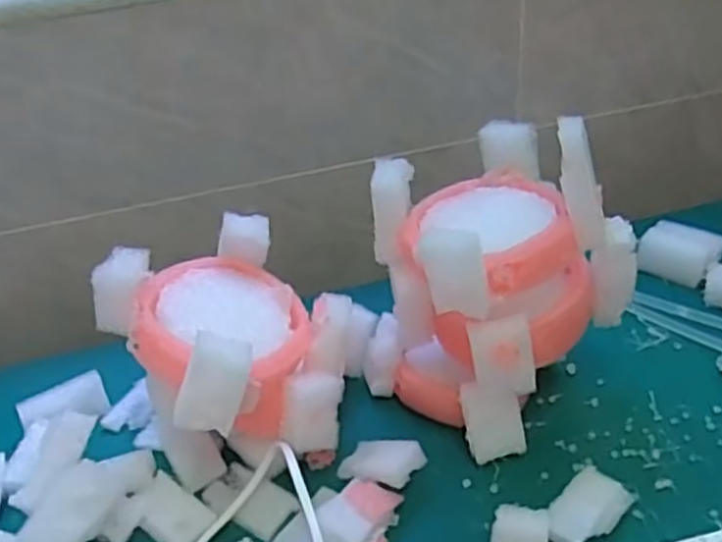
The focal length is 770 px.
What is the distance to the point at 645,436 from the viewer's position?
1.578 ft

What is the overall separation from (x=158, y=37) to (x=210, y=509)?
372mm

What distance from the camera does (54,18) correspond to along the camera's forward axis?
0.579 meters

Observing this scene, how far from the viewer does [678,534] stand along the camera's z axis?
1.376 feet

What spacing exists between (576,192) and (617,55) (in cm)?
36.6

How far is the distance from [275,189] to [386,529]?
0.376m

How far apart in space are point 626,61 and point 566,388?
36.5 cm

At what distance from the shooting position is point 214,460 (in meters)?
0.484

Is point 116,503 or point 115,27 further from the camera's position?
point 115,27

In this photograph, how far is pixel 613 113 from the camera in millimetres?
762

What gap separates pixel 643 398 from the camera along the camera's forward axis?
1.667 feet

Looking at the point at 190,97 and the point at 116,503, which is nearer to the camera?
the point at 116,503

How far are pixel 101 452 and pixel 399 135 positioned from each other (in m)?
0.386

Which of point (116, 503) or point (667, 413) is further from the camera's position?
point (667, 413)

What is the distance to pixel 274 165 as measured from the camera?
2.314 feet

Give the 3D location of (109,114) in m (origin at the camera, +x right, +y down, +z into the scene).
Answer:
(-0.210, -0.130, 0.639)

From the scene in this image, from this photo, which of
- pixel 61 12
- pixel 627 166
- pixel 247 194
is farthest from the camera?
pixel 627 166

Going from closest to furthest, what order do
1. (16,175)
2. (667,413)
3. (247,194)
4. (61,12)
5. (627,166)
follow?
(667,413) → (61,12) → (16,175) → (247,194) → (627,166)

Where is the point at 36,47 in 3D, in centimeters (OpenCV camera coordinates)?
(-25.0, -17.2, 59.0)

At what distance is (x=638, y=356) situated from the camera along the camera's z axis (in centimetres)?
53.9

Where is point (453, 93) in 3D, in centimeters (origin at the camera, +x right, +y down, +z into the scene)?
(8.6, -16.4, 71.0)

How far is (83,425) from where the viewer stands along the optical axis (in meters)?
0.469

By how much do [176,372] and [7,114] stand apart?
0.326m
